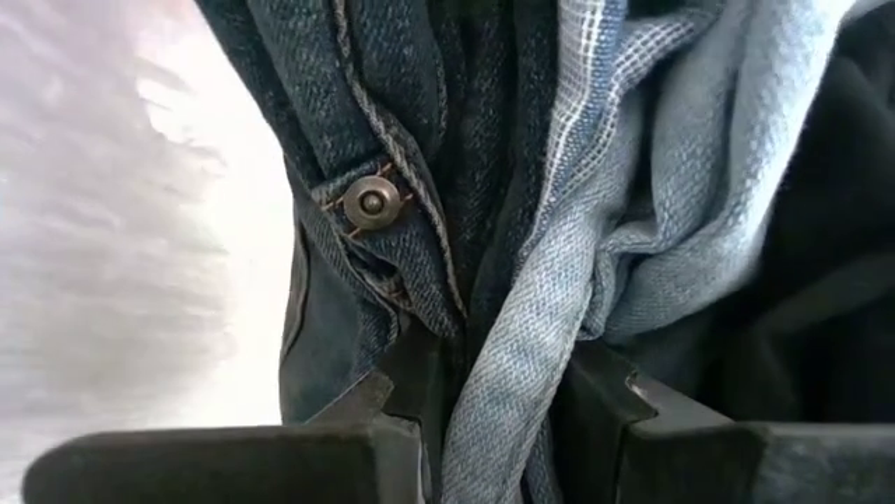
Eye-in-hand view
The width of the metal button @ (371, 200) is 1 cm.
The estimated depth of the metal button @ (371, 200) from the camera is 9 cm.
